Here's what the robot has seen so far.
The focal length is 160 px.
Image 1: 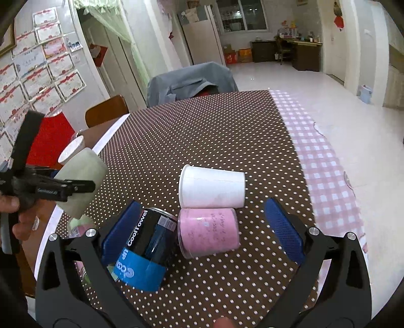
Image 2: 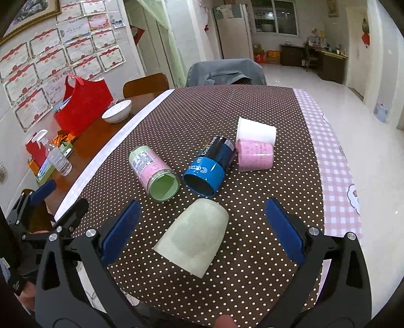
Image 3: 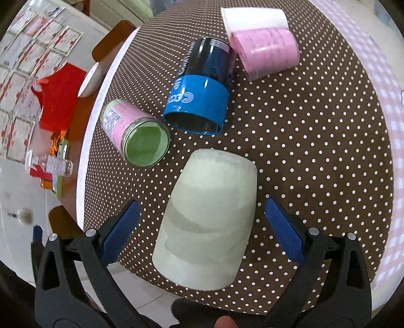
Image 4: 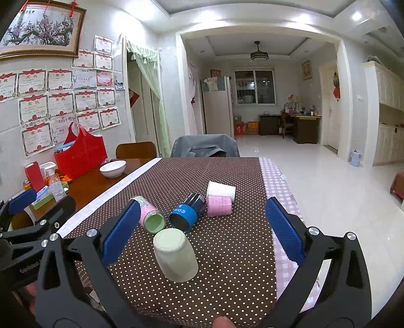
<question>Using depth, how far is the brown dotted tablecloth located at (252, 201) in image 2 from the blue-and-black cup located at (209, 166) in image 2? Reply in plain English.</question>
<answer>The segment joining the brown dotted tablecloth located at (252, 201) in image 2 and the blue-and-black cup located at (209, 166) in image 2 has a length of 10.1 centimetres.</answer>
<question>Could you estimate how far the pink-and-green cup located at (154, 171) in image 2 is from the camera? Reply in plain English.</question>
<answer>From where the picture was taken, the pink-and-green cup located at (154, 171) in image 2 is about 26.8 centimetres away.</answer>
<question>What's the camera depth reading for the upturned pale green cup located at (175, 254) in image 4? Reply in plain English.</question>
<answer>The upturned pale green cup located at (175, 254) in image 4 sits 21.2 centimetres from the camera.</answer>
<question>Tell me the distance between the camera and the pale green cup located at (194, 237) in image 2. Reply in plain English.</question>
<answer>From the lens, the pale green cup located at (194, 237) in image 2 is about 17.2 centimetres away.</answer>
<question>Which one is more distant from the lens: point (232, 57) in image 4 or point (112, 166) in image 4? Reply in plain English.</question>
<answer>Checking point (232, 57) in image 4 against point (112, 166) in image 4, the farther from the camera turns out to be point (232, 57) in image 4.</answer>
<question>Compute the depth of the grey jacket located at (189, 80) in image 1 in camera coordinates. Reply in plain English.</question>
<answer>Along the camera's viewing axis, the grey jacket located at (189, 80) in image 1 is 75.6 centimetres out.</answer>
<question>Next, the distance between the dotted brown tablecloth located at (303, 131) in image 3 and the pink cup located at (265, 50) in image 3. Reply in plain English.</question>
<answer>distance from the dotted brown tablecloth located at (303, 131) in image 3 to the pink cup located at (265, 50) in image 3 is roughly 9.2 centimetres</answer>
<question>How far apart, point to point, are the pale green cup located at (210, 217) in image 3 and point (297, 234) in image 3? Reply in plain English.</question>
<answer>Between the pale green cup located at (210, 217) in image 3 and point (297, 234) in image 3, the distance is 5.6 centimetres.</answer>
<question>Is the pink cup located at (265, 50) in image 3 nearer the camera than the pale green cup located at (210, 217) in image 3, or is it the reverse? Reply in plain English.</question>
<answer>Weighing the pink cup located at (265, 50) in image 3 against the pale green cup located at (210, 217) in image 3 for camera distance, the nearer is the pale green cup.</answer>
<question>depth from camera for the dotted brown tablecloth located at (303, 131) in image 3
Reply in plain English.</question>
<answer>The dotted brown tablecloth located at (303, 131) in image 3 has a depth from the camera of 13.5 centimetres.</answer>
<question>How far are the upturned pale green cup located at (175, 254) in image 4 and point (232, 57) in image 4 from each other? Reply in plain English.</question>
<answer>The straight-line distance between the upturned pale green cup located at (175, 254) in image 4 and point (232, 57) in image 4 is 508.5 centimetres.</answer>
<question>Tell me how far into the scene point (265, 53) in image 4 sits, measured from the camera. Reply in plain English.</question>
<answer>The picture puts point (265, 53) in image 4 at a depth of 290.8 centimetres.</answer>
